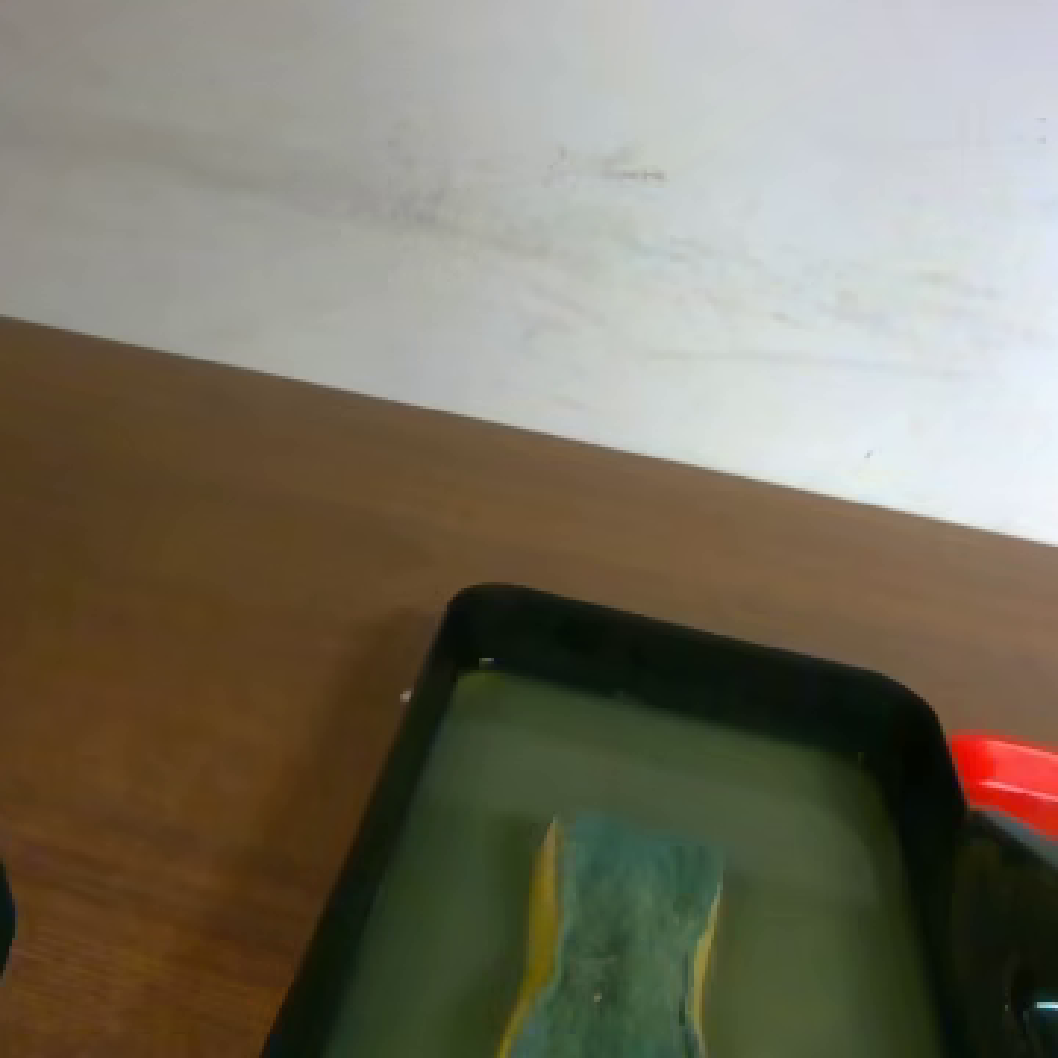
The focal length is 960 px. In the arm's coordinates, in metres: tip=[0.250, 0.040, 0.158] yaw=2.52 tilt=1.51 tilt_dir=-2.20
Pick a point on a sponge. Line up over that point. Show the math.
Sponge: at (630, 883)
Where the gripper would land: below the picture
Gap right in the picture: about 0.066 m
Gap up in the picture: about 0.126 m
Picture right, in the arm's axes = (cos(yaw), sin(yaw)) = (cos(2.52), sin(2.52)) = (-0.813, 0.582)
Picture up, in the arm's axes = (-sin(yaw), cos(yaw)) = (-0.582, -0.813)
Move = gap right * picture right + gap up * picture up = 0.066 * (-0.813, 0.582) + 0.126 * (-0.582, -0.813) = (-0.127, -0.064) m
Goal = tip + move = (0.250, 0.040) + (-0.127, -0.064) = (0.123, -0.024) m
Distance to move = sqrt((-0.127)^2 + (-0.064)^2) = 0.142 m
Lined up already (within 0.02 m)? 0.142 >= 0.02, so no
